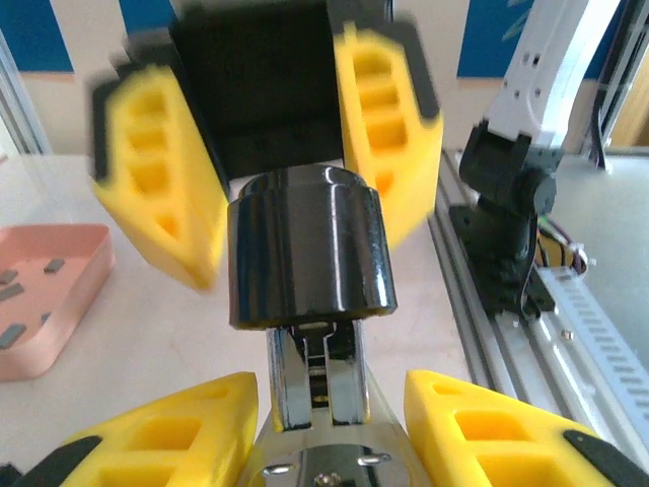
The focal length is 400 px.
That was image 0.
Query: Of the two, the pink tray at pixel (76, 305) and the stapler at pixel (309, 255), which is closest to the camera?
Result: stapler
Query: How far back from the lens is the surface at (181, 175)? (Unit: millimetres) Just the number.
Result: 107
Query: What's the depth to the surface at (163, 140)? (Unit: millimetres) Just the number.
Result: 113
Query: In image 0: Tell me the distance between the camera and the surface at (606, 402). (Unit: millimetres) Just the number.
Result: 313
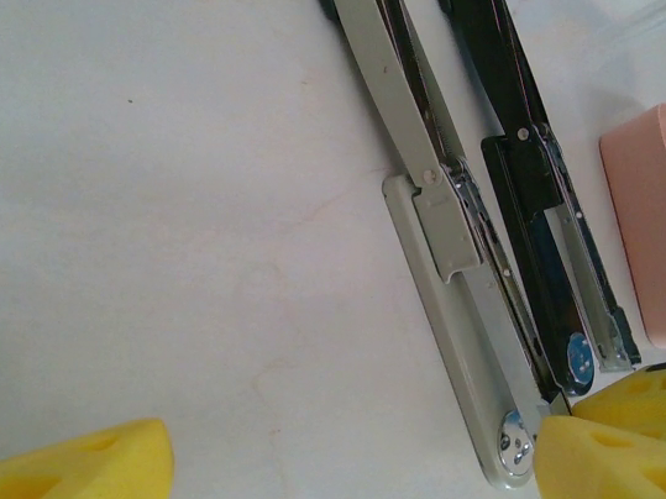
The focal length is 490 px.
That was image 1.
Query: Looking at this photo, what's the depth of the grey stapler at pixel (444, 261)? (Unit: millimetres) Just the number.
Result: 205
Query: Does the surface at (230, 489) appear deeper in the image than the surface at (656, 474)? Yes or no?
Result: yes
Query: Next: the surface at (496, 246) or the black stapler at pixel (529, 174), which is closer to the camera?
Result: surface at (496, 246)
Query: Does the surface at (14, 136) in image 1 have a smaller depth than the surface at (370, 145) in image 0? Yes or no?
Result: no
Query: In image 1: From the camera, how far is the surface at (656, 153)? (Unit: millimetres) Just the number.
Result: 325
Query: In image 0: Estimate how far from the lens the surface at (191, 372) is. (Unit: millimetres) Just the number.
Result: 337
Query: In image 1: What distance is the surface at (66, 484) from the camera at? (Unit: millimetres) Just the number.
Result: 68
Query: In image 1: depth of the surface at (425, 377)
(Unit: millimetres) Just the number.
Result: 204
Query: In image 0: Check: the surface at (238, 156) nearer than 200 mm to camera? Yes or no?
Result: yes
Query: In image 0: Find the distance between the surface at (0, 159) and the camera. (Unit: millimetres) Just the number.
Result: 695
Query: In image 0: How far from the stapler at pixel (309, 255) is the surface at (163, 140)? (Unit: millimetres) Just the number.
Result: 78
